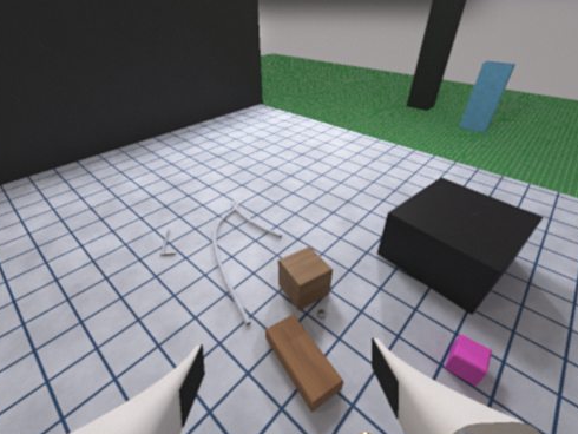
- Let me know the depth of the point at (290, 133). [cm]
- about 77.3 centimetres
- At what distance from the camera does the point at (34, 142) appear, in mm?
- about 574 millimetres
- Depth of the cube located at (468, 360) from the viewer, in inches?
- about 10.7 inches
